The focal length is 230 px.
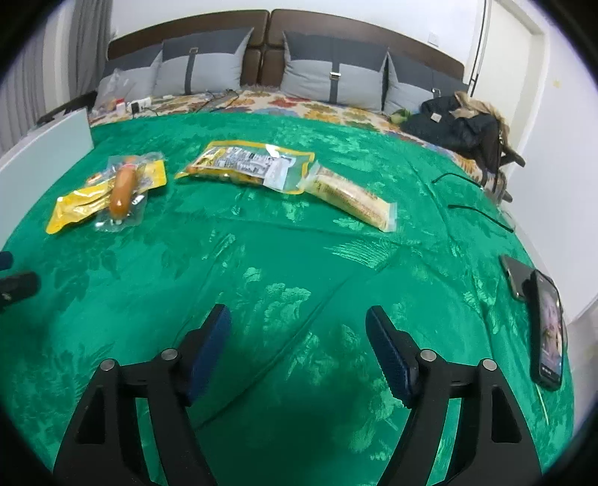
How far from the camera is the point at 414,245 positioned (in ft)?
0.68

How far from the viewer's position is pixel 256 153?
0.807ft

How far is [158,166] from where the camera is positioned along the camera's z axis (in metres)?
0.22

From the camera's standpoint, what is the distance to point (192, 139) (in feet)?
1.08

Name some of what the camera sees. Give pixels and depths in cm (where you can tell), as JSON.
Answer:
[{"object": "sausage", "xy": [121, 193], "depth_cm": 17.3}, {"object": "pale yellow bar", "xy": [354, 202], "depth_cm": 21.0}, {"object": "pouch", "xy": [71, 209]}, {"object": "eyeglasses", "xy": [478, 213], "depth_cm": 28.7}, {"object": "dark jacket", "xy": [459, 120], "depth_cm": 78.8}, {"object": "clear packet", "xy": [246, 165]}]

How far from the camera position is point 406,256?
0.19 meters

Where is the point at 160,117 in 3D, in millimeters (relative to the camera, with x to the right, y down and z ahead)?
(-329, -315, 426)

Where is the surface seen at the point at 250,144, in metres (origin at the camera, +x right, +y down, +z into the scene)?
(-0.056, -0.126, 0.260)

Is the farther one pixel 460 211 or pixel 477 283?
pixel 460 211

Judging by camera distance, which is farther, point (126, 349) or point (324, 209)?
point (324, 209)

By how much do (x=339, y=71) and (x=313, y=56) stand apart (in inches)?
6.18

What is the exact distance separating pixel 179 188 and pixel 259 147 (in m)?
0.11

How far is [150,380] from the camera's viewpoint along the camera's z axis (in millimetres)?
53

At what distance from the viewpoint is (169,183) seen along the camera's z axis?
9.12 inches

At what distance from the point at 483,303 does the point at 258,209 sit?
23.9 cm

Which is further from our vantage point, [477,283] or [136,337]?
[477,283]

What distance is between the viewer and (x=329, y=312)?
14.8 cm

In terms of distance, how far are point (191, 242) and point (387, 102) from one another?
1287mm
